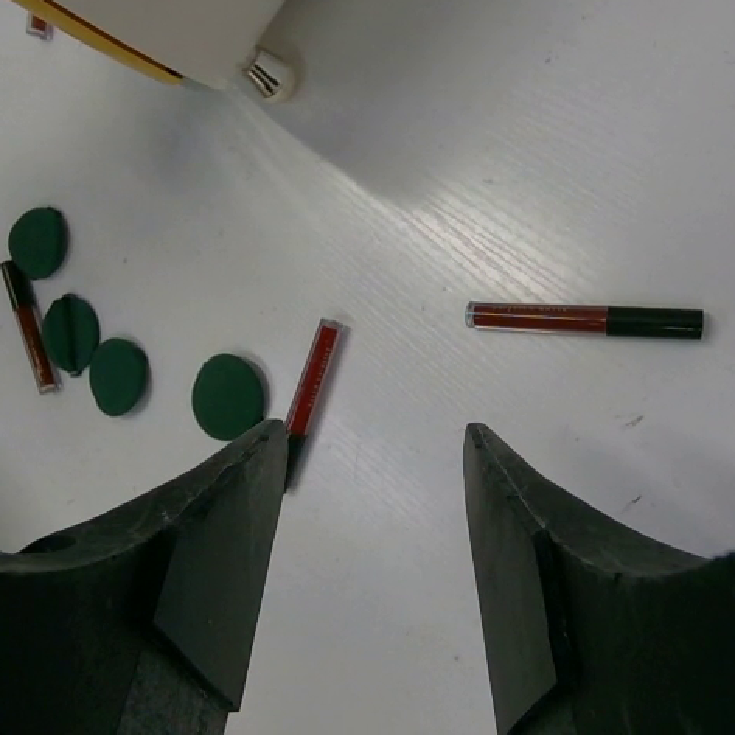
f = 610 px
Does the red lip-gloss tube located at (494, 316) lie on the left-hand or right-hand side of the gripper? Answer in JSON.
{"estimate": "right"}

What's the remaining forward stroke to the red lip-gloss tube located at (494, 316)? Measure in centimetres. Answer in JSON.
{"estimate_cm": 12.3}

